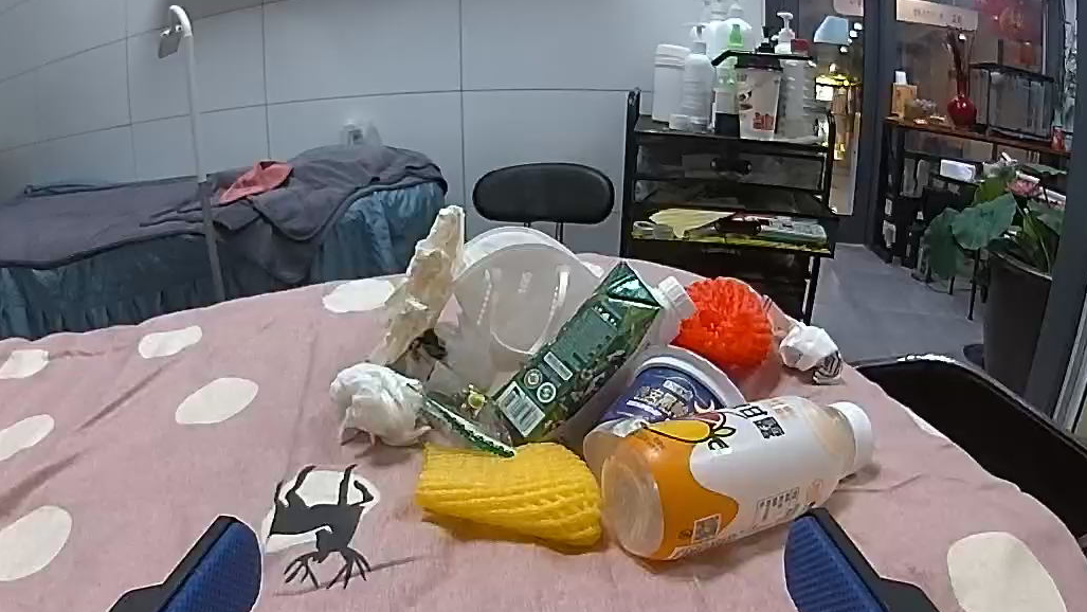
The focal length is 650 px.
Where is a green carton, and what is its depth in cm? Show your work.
Position in the image: (578, 351)
Edge pixels: (551, 341), (600, 387)
Apparent size = √((600 - 551)² + (387 - 341)²) = 67 px
True size ≈ 4.1 cm
Distance from the camera = focal length × true size / apparent size = 650 × 4.1 / 67 = 39.8 cm
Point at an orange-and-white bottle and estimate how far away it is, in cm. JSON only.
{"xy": [721, 478], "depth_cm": 25.4}
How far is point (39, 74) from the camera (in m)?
1.828
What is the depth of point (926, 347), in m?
2.562
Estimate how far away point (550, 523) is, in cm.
28.3
